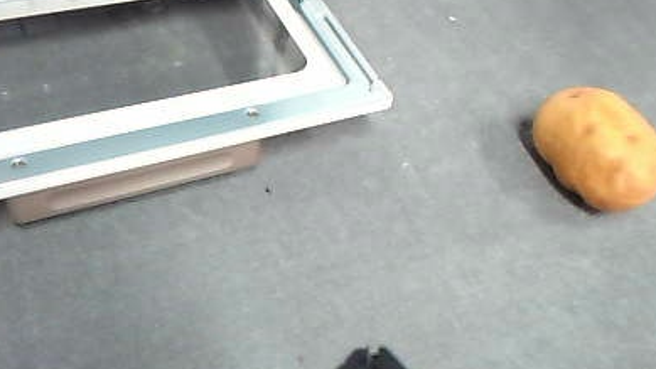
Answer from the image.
The round brown potato appears at a camera distance of 45.5 centimeters.
The true width of the round brown potato is 6.1 centimeters.
Measured along its longest side, the round brown potato is about 8.9 centimeters.
